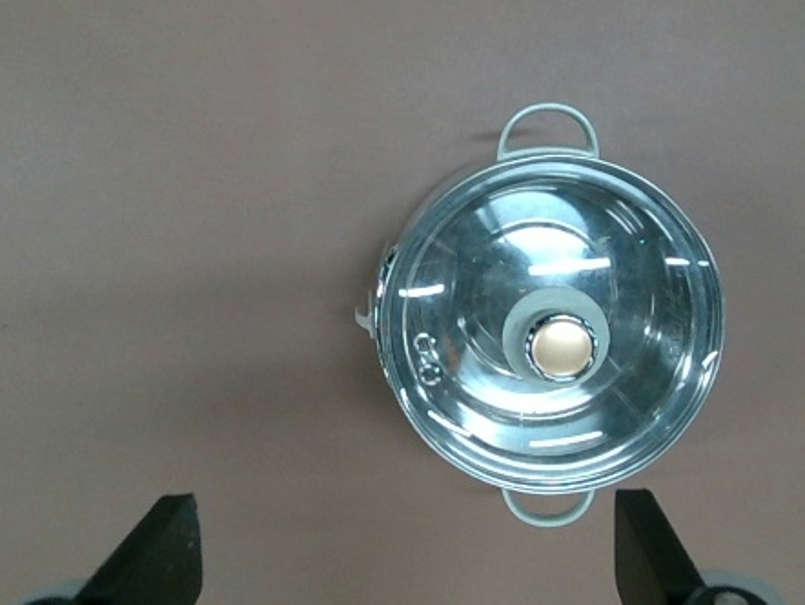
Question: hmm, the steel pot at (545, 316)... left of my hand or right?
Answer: Confirmed: right.

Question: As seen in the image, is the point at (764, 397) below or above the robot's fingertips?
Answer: The point at (764, 397) appears above the robot's fingertips in the image.

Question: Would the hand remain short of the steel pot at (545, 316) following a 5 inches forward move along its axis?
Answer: Yep.

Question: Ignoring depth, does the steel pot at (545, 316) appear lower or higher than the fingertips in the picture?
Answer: The steel pot at (545, 316) is higher in the picture.

